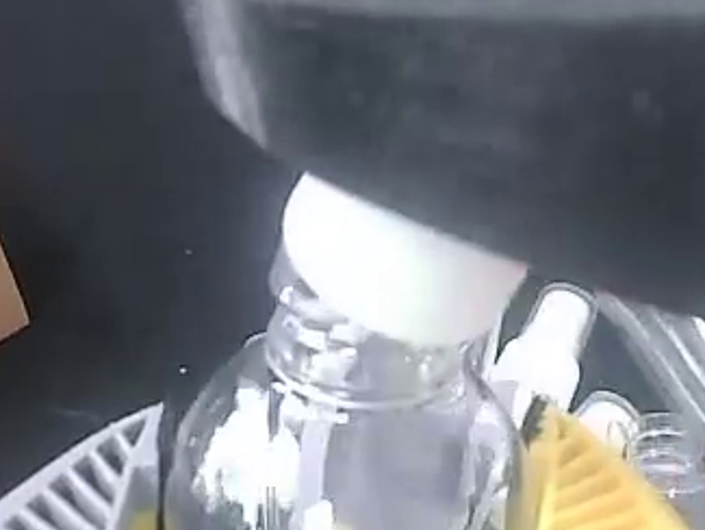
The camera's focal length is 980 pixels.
Measured from the camera, the spot at pixel (111,203) is 36.6 cm away.
Measured from the camera, the spot at pixel (699,387) is 29.5 cm away.
Measured from the camera, the spot at pixel (641,405) is 30.2 cm away.
Measured from the camera, the spot at pixel (274,350) is 10.7 cm away.
Measured from the camera, the spot at pixel (465,450) is 10.7 cm away.
